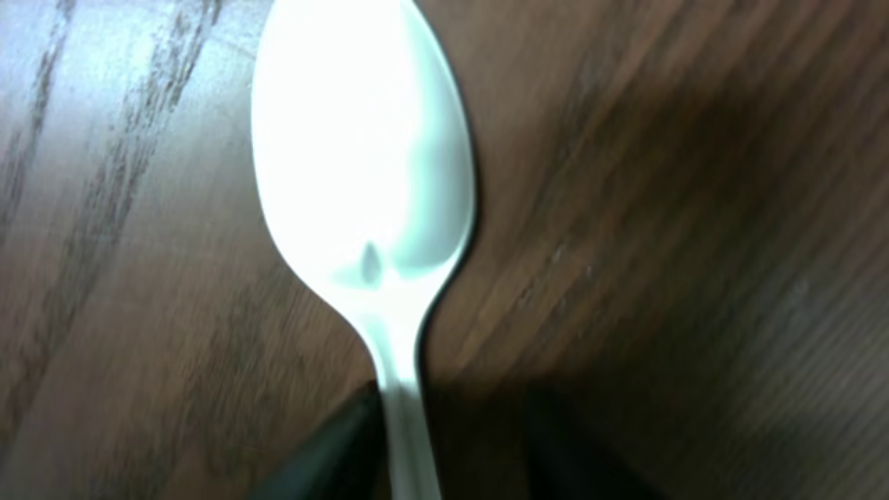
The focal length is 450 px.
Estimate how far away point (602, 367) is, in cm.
9.8
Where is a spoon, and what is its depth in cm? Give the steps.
Location: (363, 152)
Edges: (279, 250), (463, 250)
Size in pixels = 463 - 279 = 184 px
Real size ~ 3.3 cm
Distance from the camera = focal length * real size / size in pixels = 450 * 3.3 / 184 = 8.1 cm
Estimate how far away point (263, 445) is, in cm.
9.8
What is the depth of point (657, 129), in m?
0.08
